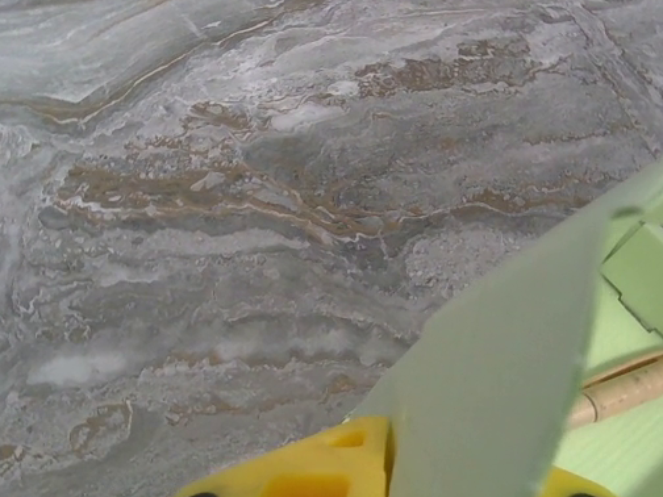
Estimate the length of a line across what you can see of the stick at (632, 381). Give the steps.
Real size ≈ 1.6 cm
Edges: (626, 367), (641, 403)
Size in pixels = √((641 − 626)² + (403 − 367)²) = 39 px
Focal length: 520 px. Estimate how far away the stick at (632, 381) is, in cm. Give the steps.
Depth = focal length × real size / size in pixels = 520 × 1.6 / 39 = 21.3 cm
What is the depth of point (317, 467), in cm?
7.0
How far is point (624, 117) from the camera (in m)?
0.31
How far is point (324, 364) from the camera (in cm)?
20.7
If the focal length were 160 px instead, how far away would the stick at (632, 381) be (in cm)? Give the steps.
Depth = focal length × real size / size in pixels = 160 × 1.6 / 39 = 6.6 cm
